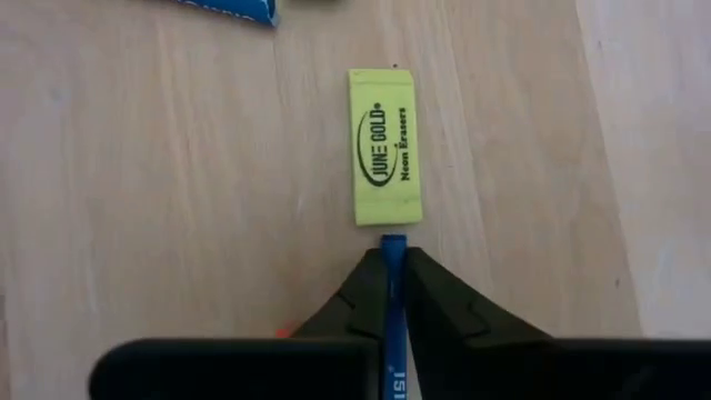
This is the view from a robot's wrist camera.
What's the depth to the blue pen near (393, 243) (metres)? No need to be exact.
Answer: 0.09
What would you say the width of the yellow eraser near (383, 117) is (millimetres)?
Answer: 17
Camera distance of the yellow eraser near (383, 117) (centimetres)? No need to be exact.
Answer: 9
